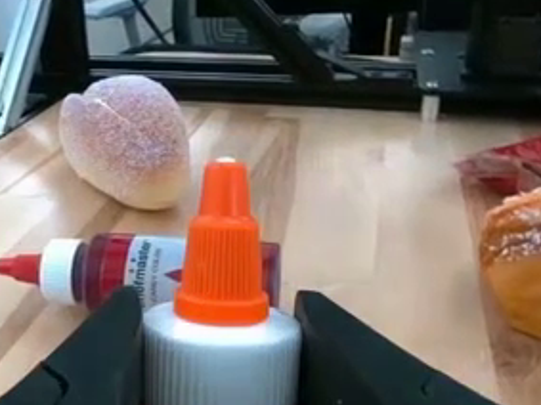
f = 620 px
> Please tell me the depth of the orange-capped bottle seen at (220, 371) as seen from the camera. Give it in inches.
3.4 inches.
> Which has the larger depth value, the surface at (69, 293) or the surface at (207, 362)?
The surface at (69, 293).
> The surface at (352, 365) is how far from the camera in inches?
3.1 inches.
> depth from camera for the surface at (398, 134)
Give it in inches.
18.0 inches.
